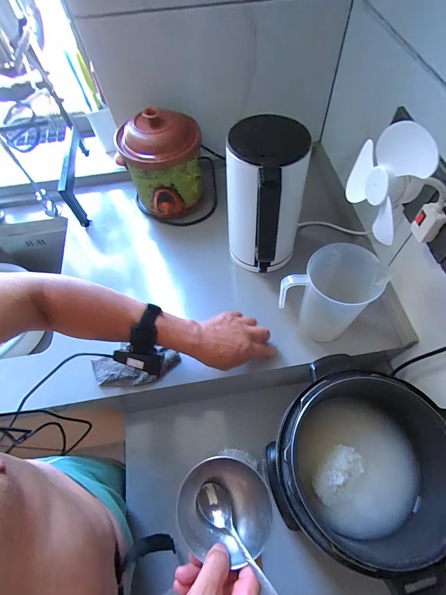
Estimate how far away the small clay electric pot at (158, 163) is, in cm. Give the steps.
Edge pixels: (159, 108), (159, 218)
Real span ≈ 25.0 cm
Apparent span = 218 - 108 = 110 px
Focal length ≈ 280 px
Depth = focal length * real span / apparent span = 280 * 25.0 / 110 = 63.6 cm
